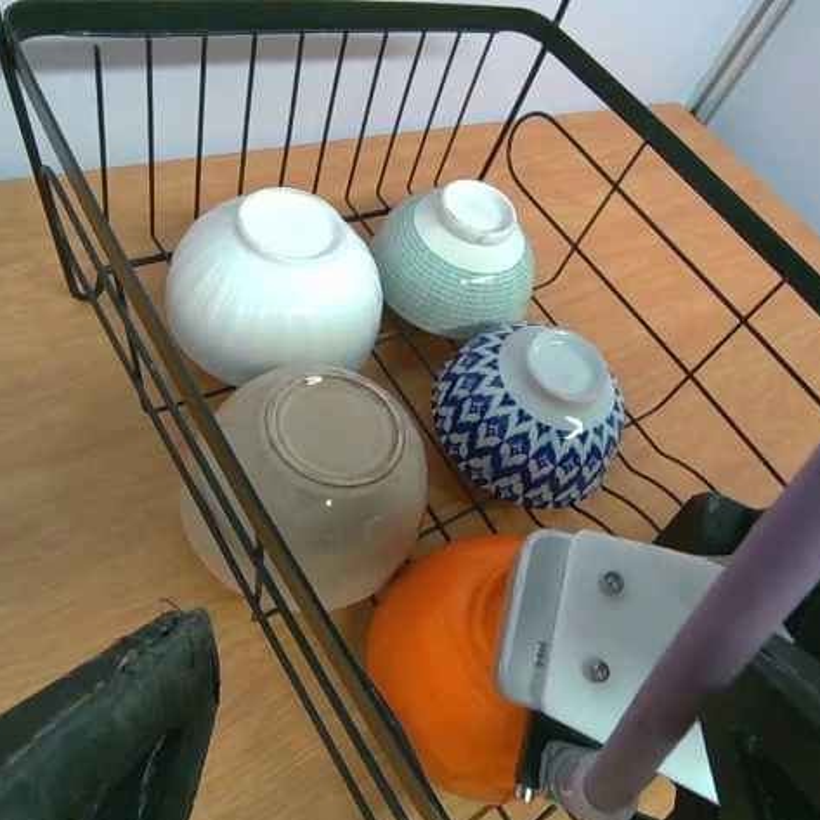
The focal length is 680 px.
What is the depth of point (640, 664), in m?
0.151
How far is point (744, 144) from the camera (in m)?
0.797
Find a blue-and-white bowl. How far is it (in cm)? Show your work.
Position in the image: (526, 413)
Edge pixels: (443, 369), (614, 454)
Apparent span = √((614 - 443)² + (454 - 369)²) = 191 px
Actual span ≈ 10.5 cm
Depth = focal length × actual span / apparent span = 680 × 10.5 / 191 = 37.4 cm
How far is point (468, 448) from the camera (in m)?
0.362
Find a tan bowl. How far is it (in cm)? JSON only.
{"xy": [319, 477], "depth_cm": 26.6}
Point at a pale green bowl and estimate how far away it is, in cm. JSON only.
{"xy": [455, 260], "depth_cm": 39.8}
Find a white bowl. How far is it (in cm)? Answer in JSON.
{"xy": [274, 288], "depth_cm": 32.5}
